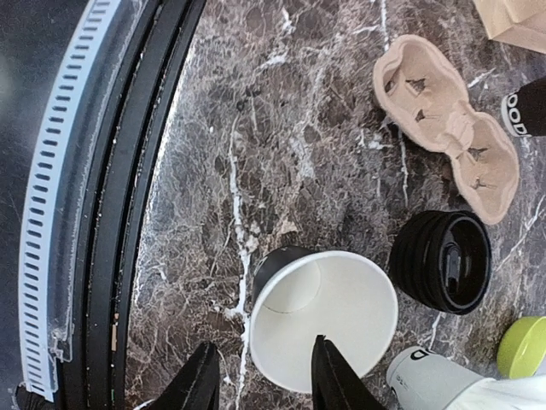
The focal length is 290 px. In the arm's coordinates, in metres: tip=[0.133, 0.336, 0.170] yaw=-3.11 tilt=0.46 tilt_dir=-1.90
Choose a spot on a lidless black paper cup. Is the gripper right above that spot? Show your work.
Lidless black paper cup: pixel (350, 285)
Going straight down, the gripper lands at: (249, 306)
Offset right in the image ≈ 0.065 m
Offset up in the image ≈ 0.001 m
Image right, in the arm's axes = (cos(yaw), sin(yaw)) = (cos(-3.11), sin(-3.11)) = (-1.000, -0.032)
Image up, in the arm's axes = (-sin(yaw), cos(yaw)) = (0.032, -1.000)
Move = offset right * image right + offset up * image up = 0.065 * (-1.000, -0.032) + 0.001 * (0.032, -1.000) = (-0.065, -0.003) m
Goal = tip + move = (0.133, 0.336) + (-0.065, -0.003) = (0.068, 0.333) m
Distance to move = sqrt((-0.065)^2 + (-0.003)^2) = 0.065 m
Lined up (within 0.02 m)? 0.065 >= 0.02, so no
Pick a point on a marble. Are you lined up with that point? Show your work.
Marble: pixel (281, 154)
Going straight down, the gripper lands at: (249, 306)
Offset right in the image ≈ 0.042 m
Offset up in the image ≈ 0.095 m
Image right, in the arm's axes = (cos(yaw), sin(yaw)) = (cos(-3.11), sin(-3.11)) = (-1.000, -0.032)
Image up, in the arm's axes = (-sin(yaw), cos(yaw)) = (0.032, -1.000)
Move = offset right * image right + offset up * image up = 0.042 * (-1.000, -0.032) + 0.095 * (0.032, -1.000) = (-0.039, -0.096) m
Goal = tip + move = (0.133, 0.336) + (-0.039, -0.096) = (0.094, 0.240) m
Distance to move = sqrt((-0.039)^2 + (-0.096)^2) = 0.104 m
Lined up (within 0.02 m)? 0.104 >= 0.02, so no
